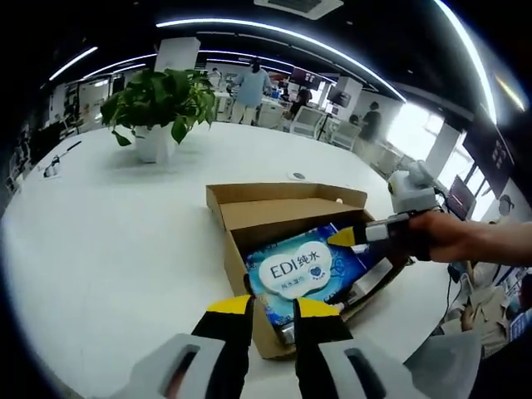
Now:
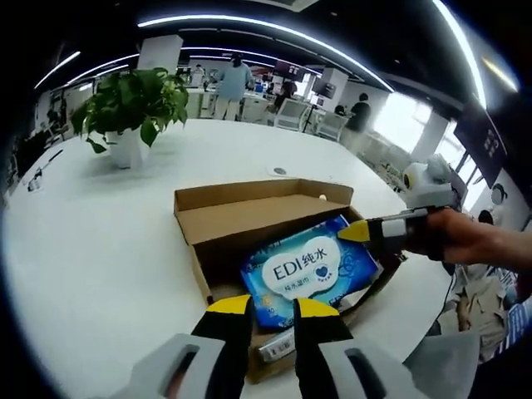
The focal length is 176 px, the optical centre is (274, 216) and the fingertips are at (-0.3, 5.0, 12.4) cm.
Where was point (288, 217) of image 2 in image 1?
[309, 214]
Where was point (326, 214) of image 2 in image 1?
[343, 214]
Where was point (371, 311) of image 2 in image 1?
[375, 310]
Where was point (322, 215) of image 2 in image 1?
[339, 215]
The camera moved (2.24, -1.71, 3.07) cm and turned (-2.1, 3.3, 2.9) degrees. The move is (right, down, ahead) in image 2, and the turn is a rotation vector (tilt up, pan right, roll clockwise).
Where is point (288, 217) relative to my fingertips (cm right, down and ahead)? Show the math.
In image 1: (309, 214)
Lens distortion: too large to triangulate
Depth by eye ≈ 25.3 cm
Right of the camera = (x - centre x) × depth / focal length = (288 - 274) × 25.3 / 176 = 2.0 cm
Down from the camera = (y - centre y) × depth / focal length = (217 - 216) × 25.3 / 176 = 0.1 cm
From the fingertips = (right, down, depth) - fingertips = (2.0, 0.1, 25.3) - (-0.3, 5.0, 12.4) = (2.3, -4.9, 12.9) cm
Between the fingers? no
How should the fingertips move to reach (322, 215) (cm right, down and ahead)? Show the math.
In image 1: (339, 215)
Lens distortion: small
Without the rotation = (339, 215) rotated by (2.1, -3.3, -2.9) degrees = (327, 206)
Disparity in y = 206 - 215 = -9 px, too small to triangulate
Depth by eye ≈ 28.1 cm
Right of the camera ≈ 7.9 cm
Down from the camera ≈ -0.2 cm
From the fingertips = (right, down, depth) - fingertips = (7.9, -0.2, 28.1) - (-0.3, 5.0, 12.4) = (8.2, -5.2, 15.7) cm
Between the fingers? no
